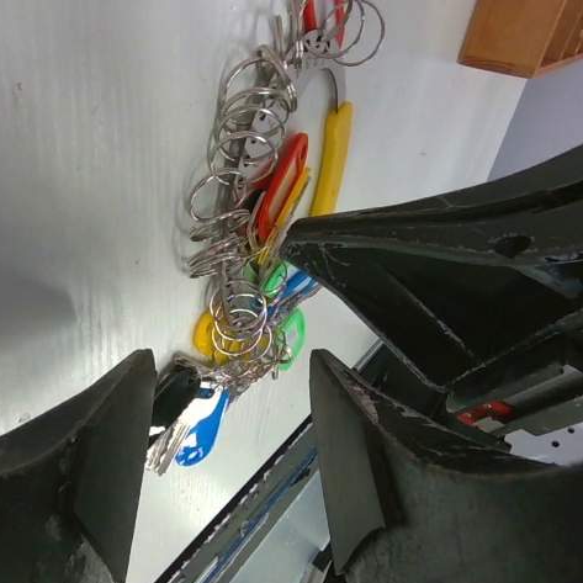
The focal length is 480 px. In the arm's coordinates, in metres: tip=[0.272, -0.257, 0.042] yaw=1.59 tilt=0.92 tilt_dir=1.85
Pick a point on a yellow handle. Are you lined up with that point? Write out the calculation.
Yellow handle: pixel (340, 122)
Going straight down, the gripper lands at: (149, 311)
Gap right in the image ~ 0.117 m
Gap up in the image ~ 0.035 m
Image right, in the arm's axes = (cos(yaw), sin(yaw)) = (cos(1.59), sin(1.59)) = (-0.019, 1.000)
Image up, in the arm's axes = (-sin(yaw), cos(yaw)) = (-1.000, -0.019)
Move = gap right * image right + gap up * image up = 0.117 * (-0.019, 1.000) + 0.035 * (-1.000, -0.019) = (-0.037, 0.116) m
Target = tip + move = (0.272, -0.257) + (-0.037, 0.116) = (0.235, -0.141) m
Length of the move = sqrt((-0.037)**2 + 0.116**2) = 0.122 m
Lined up (within 0.02 m)? 0.122 >= 0.02, so no
